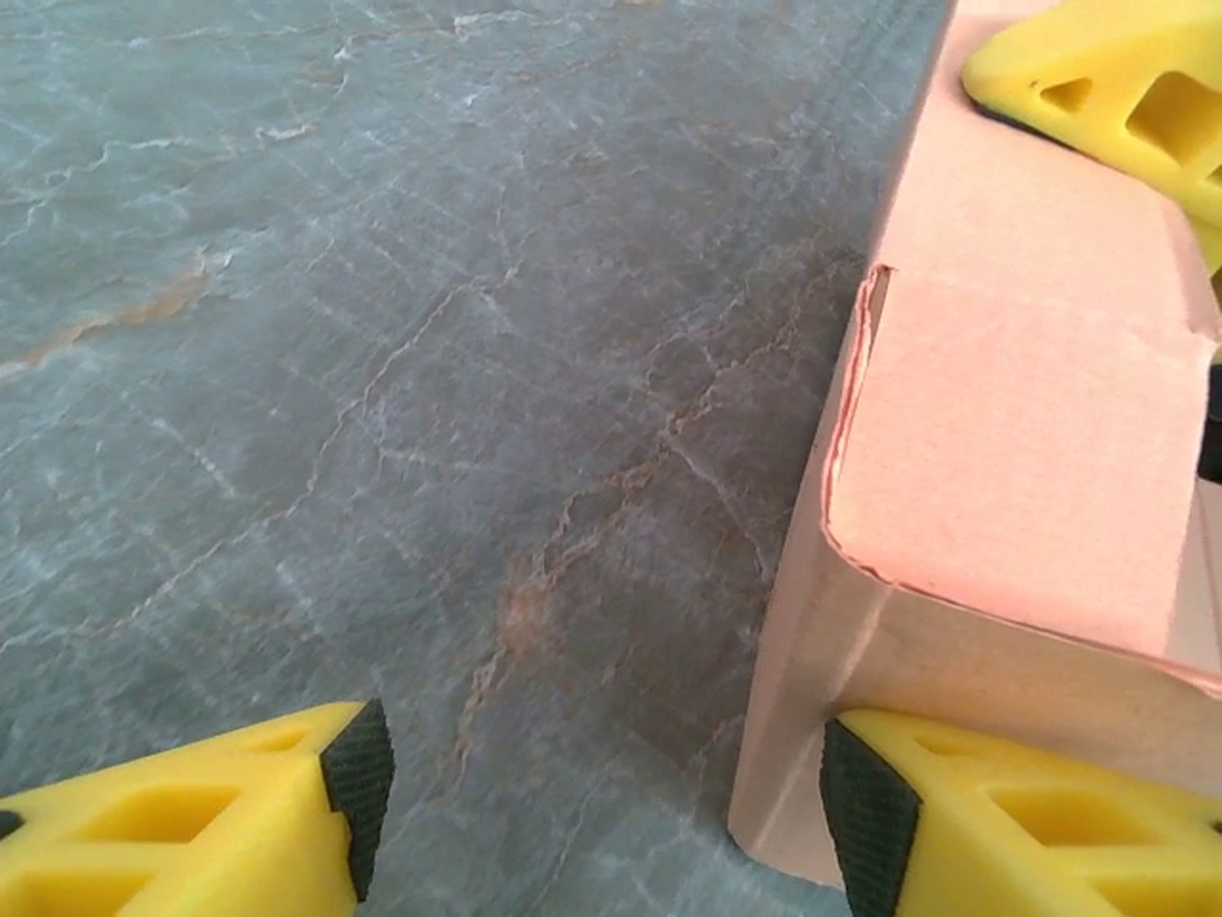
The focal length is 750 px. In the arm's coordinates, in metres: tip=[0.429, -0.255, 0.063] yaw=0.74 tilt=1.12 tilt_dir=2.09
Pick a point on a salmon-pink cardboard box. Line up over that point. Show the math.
Salmon-pink cardboard box: at (978, 577)
Where the gripper would land: (499, 809)
Error right in the picture ≈ 0.022 m
Error up in the picture ≈ 0.007 m
Picture right, in the arm's axes = (cos(yaw), sin(yaw)) = (cos(0.74), sin(0.74)) = (0.738, 0.674)
Picture up, in the arm's axes = (-sin(yaw), cos(yaw)) = (-0.674, 0.738)
Move = error right × picture right + error up × picture up = 0.022 × (0.738, 0.674) + 0.007 × (-0.674, 0.738) = (0.012, 0.020) m
Target = tip + move = (0.429, -0.255) + (0.012, 0.020) = (0.441, -0.235) m
Length of the move = √(0.012² + 0.020²) = 0.023 m
Lined up before the move (within 0.02 m)? 0.023 ≥ 0.02, so no
